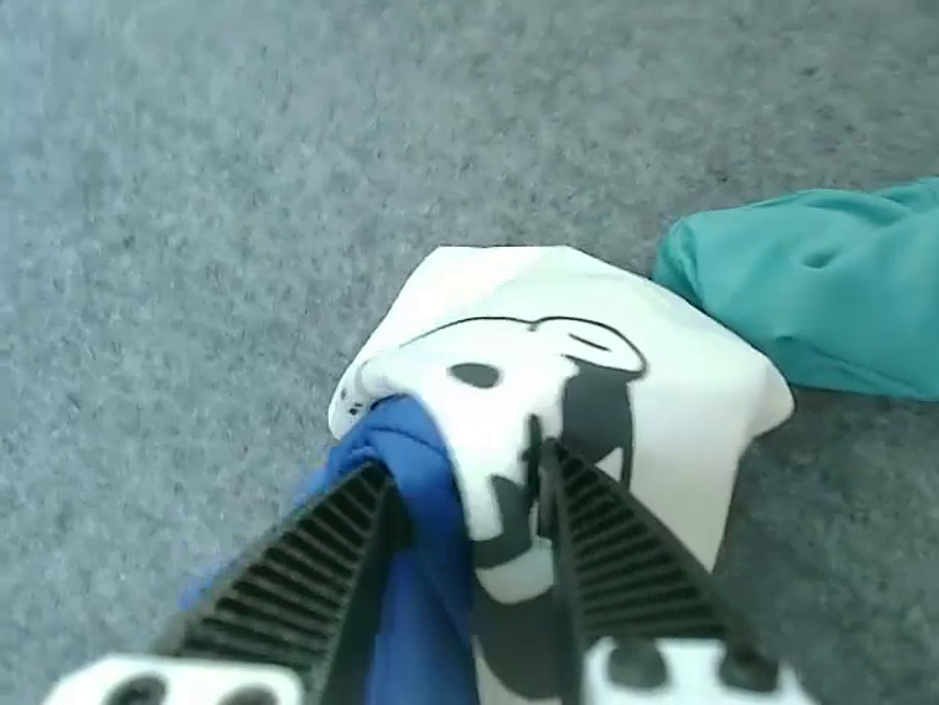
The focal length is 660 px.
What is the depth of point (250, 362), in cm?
26.9
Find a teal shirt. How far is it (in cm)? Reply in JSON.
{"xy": [822, 294], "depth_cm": 21.6}
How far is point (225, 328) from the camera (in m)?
0.27
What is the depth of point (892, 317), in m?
0.22
